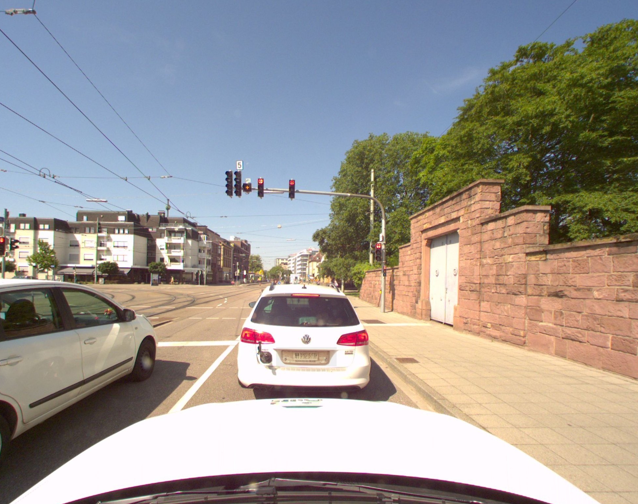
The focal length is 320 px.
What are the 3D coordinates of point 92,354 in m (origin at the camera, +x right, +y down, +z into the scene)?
(-2.52, 1.12, 3.26)

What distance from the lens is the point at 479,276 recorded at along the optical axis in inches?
326

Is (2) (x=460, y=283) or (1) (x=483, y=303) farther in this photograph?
(2) (x=460, y=283)

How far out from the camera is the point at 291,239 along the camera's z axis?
58.3 m

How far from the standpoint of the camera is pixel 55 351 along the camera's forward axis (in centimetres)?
274

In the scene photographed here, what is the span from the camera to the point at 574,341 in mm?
5611

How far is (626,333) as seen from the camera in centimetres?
479

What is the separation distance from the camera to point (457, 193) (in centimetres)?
953

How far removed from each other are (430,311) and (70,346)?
426 inches

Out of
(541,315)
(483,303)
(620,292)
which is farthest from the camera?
(483,303)

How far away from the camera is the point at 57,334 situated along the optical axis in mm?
2832

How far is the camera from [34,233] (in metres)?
57.6

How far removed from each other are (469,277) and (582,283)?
10.4 ft

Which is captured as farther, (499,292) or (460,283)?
(460,283)

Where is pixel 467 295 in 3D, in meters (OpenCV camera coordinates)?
(3.87, 1.16, 8.74)

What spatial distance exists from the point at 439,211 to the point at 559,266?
5.03 meters

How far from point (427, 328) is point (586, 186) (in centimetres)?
1066

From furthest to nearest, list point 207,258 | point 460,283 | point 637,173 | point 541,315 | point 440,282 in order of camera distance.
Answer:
point 207,258 → point 637,173 → point 440,282 → point 460,283 → point 541,315

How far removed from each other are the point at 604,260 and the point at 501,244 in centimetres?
238

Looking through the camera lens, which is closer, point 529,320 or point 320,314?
point 320,314

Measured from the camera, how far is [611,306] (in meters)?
5.02

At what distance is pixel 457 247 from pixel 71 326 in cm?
965

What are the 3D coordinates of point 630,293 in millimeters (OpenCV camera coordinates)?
(4294, 598, 4788)
